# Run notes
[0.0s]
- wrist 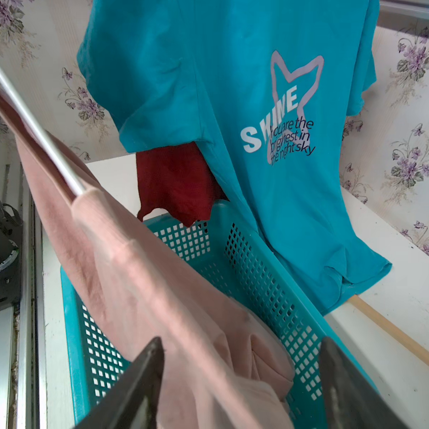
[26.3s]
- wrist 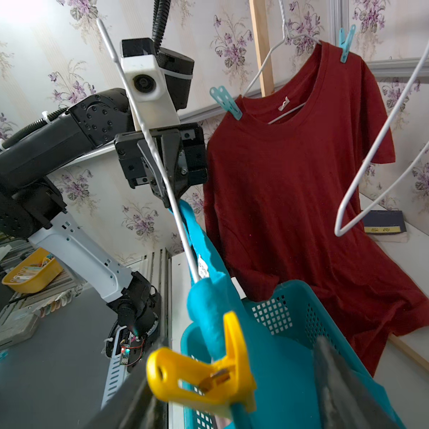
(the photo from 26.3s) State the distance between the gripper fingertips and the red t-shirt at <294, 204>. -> 0.393 m
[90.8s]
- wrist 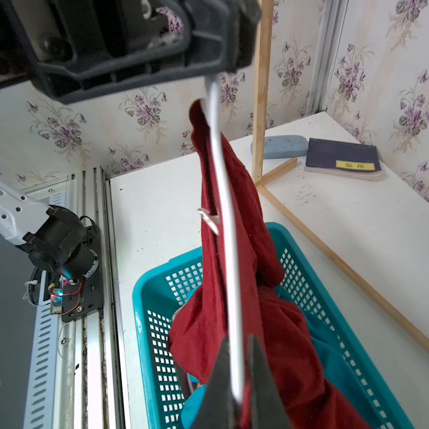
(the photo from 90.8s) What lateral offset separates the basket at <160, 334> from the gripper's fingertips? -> left: 0.119 m
